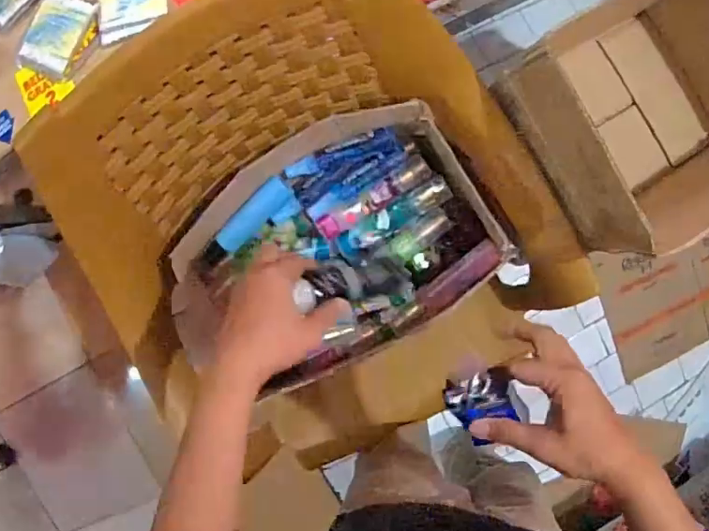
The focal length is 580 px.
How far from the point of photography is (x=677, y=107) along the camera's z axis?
84.1 centimetres

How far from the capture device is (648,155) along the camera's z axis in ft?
2.843

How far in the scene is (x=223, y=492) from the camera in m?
0.415

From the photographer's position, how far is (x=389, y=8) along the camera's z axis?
571 millimetres

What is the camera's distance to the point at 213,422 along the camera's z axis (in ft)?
1.385

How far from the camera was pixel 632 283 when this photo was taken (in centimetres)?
130.6

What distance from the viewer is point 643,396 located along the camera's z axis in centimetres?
133.4

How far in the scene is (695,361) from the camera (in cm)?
132.4

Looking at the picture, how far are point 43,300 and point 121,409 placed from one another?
346 mm

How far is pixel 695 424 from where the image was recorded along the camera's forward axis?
1.334 meters

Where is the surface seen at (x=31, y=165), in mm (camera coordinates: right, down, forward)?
(-338, -105, 528)

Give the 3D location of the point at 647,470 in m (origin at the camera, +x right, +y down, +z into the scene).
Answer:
(0.219, 0.152, 0.370)

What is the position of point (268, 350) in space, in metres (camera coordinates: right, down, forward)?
(-0.067, 0.067, 0.445)
